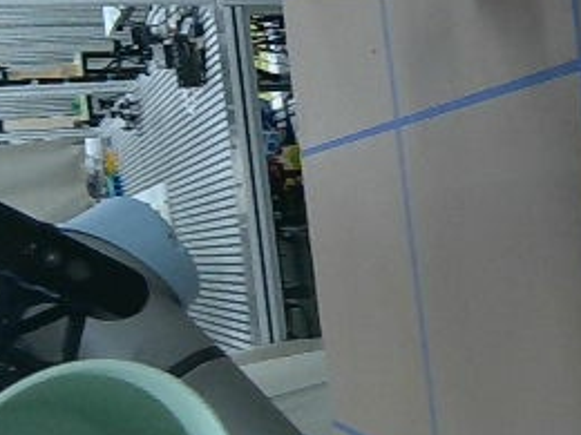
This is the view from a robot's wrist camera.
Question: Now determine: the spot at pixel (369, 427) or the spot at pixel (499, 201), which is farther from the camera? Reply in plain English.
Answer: The farther one is the spot at pixel (369, 427).

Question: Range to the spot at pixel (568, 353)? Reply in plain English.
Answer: 85.6 cm or so.

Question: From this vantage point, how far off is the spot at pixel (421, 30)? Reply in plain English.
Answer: It's about 107.5 cm away.

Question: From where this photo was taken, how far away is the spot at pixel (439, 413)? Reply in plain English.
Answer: Somewhere near 115.0 cm.

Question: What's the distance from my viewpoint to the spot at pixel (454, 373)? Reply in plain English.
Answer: Its depth is about 109.7 cm.

